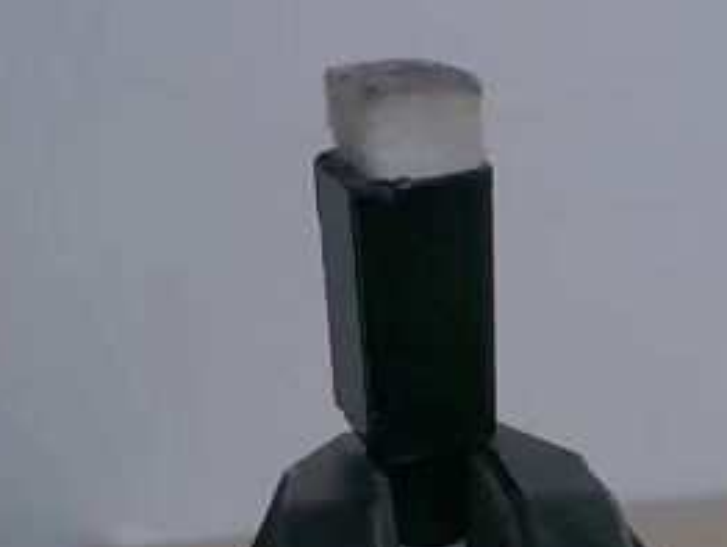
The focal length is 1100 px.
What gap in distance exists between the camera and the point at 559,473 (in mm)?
87

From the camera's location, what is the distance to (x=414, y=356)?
8.8cm

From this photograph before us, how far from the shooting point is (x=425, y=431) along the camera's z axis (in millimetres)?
90

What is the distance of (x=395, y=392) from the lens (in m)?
0.088

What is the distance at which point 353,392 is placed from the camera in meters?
0.092

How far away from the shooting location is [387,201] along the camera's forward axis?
0.083 m

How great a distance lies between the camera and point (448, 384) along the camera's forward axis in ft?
0.292

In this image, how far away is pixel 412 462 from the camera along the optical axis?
90 mm
